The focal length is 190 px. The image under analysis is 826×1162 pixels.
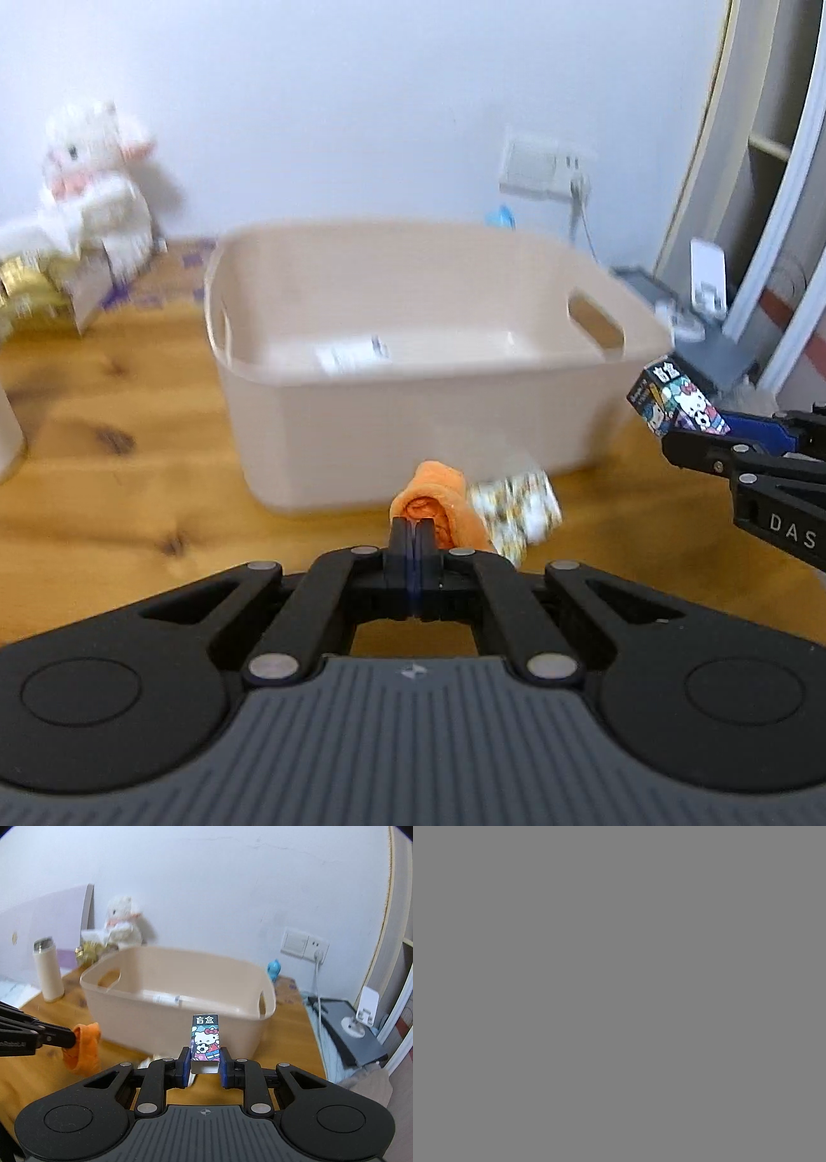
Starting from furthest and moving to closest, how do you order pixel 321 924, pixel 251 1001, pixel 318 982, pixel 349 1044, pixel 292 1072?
pixel 318 982 > pixel 321 924 > pixel 349 1044 > pixel 251 1001 > pixel 292 1072

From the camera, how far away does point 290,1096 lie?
2.62 inches

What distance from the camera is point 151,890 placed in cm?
59.4

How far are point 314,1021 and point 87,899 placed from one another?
0.98 meters

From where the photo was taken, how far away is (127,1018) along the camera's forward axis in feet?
0.82

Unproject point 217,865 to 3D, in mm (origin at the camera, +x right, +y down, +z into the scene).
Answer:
(38, -468, 511)

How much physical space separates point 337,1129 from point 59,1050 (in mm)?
389

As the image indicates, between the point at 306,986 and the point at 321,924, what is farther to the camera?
the point at 306,986

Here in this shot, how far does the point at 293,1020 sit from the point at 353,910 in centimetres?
49.0

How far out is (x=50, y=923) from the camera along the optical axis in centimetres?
64.4

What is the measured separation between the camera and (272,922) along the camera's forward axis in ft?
1.91

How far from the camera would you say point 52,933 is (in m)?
0.66

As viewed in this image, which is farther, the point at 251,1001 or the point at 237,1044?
the point at 251,1001

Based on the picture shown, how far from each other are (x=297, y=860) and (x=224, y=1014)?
0.60 meters

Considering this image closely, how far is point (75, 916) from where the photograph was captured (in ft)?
2.03

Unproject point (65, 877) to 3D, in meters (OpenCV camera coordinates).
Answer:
(-0.690, -0.629, 0.583)

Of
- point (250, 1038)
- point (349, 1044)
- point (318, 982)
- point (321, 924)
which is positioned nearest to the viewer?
point (250, 1038)

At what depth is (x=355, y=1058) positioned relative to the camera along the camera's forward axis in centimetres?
39.9

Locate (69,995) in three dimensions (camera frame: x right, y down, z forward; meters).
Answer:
(-0.360, -0.030, 0.414)

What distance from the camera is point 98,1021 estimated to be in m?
0.28

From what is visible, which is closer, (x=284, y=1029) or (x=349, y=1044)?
(x=284, y=1029)

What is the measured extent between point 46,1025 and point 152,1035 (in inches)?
5.78

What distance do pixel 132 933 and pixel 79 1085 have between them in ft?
2.17
